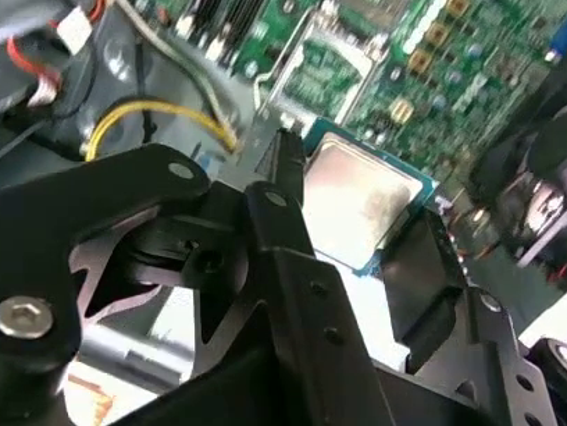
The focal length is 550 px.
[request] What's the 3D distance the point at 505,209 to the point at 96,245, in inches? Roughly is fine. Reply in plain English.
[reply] Approximately 9 inches.
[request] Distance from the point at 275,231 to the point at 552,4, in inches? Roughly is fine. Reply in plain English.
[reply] Close to 11 inches.
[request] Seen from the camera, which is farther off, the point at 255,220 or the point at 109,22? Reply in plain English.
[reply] That would be the point at 109,22.
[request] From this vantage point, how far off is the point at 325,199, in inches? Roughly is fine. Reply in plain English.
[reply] 6 inches from the camera.
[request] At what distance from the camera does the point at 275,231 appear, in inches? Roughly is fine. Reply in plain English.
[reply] Estimated at 4 inches.
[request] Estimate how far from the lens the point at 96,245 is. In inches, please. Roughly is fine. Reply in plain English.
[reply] Somewhere near 4 inches.
